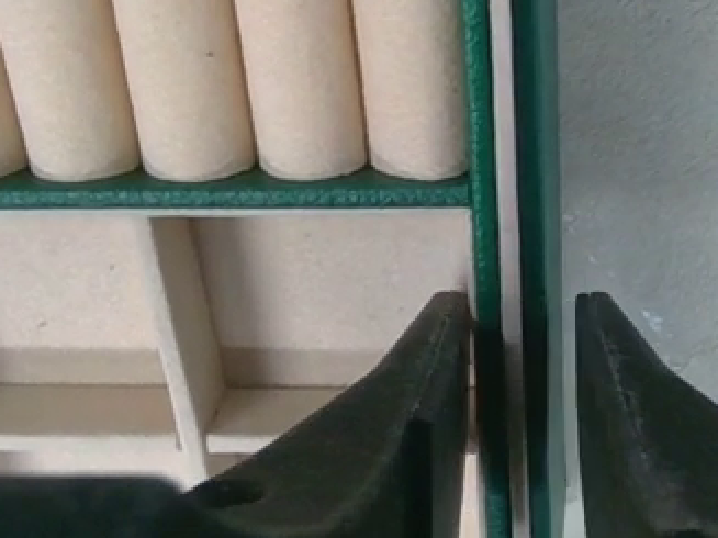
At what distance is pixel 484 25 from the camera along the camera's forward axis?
113 millimetres

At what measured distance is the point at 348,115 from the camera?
12.7 centimetres

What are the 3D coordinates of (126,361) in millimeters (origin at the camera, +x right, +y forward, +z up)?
(-38, 169, -15)

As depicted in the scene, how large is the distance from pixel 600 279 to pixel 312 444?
4.45 inches

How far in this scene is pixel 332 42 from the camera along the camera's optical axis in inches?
4.84

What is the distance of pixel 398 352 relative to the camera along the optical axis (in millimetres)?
115

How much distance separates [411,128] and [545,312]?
0.031 m

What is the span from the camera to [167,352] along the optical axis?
15.0 centimetres

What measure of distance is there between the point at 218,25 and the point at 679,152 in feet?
0.302

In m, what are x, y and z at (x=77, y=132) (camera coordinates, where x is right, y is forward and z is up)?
(-0.037, 0.137, 0.019)

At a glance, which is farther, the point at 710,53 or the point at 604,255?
the point at 604,255

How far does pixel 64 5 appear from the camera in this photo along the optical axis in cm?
12.9

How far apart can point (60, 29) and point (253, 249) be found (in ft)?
0.138

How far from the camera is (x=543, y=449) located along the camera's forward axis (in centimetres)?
13.9

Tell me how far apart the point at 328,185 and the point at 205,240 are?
0.032 meters

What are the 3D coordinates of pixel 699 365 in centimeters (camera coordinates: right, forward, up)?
(7.1, 19.2, -2.0)

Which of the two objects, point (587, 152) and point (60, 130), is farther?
point (587, 152)

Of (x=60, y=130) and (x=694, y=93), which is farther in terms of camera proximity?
(x=694, y=93)

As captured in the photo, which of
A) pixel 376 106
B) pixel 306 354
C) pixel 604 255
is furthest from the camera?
pixel 604 255

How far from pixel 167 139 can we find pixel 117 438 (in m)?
0.053

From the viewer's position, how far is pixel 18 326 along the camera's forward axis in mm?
169

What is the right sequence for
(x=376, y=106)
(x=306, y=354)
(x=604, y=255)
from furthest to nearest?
(x=604, y=255), (x=306, y=354), (x=376, y=106)

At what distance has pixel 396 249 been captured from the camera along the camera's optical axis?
146 millimetres
